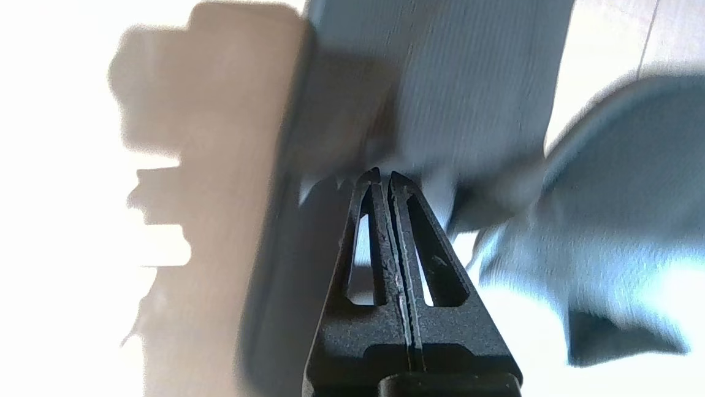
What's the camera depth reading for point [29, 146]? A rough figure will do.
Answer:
14 centimetres
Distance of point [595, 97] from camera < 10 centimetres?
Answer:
no
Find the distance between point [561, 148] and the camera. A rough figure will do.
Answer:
18 centimetres
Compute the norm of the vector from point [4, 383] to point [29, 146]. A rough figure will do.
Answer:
10 centimetres
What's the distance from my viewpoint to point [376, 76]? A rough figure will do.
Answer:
16 centimetres
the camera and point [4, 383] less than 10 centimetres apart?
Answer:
no
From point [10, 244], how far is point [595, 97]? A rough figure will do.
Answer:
26 centimetres
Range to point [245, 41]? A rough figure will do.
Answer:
15 centimetres
